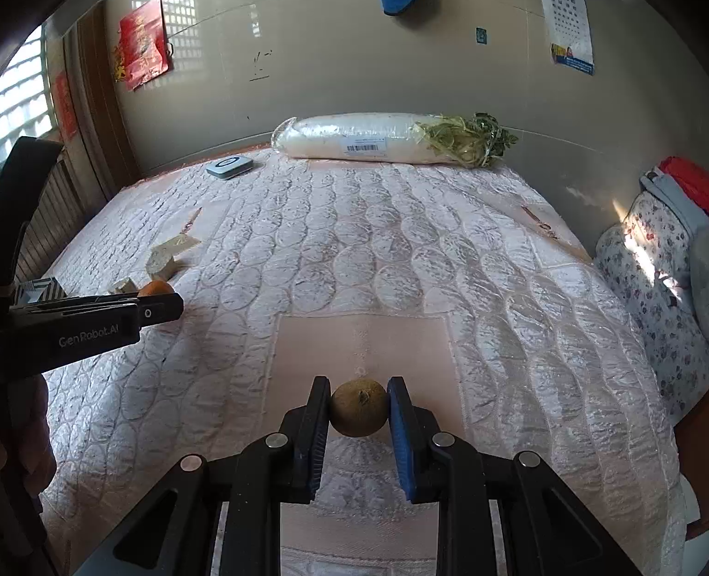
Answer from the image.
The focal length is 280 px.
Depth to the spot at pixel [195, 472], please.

That's 5.6 cm.

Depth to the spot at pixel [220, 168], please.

That's 38.7 cm.

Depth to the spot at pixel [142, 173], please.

That's 67.5 cm.

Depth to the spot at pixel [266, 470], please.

That's 6.0 cm.

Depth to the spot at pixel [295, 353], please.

That's 15.4 cm.

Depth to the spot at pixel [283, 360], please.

That's 15.1 cm.

